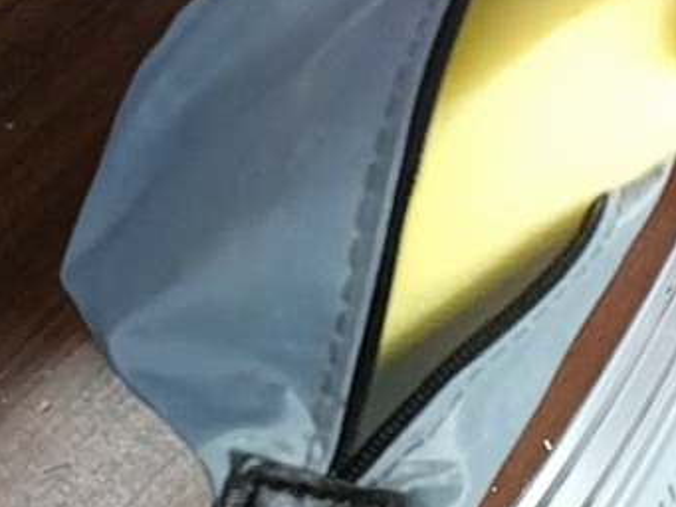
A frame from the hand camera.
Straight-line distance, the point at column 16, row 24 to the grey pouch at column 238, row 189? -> 0.100 meters
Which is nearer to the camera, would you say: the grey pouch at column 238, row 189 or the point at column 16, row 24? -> the grey pouch at column 238, row 189
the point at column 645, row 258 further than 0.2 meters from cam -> yes
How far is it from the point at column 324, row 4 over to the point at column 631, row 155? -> 0.054 meters
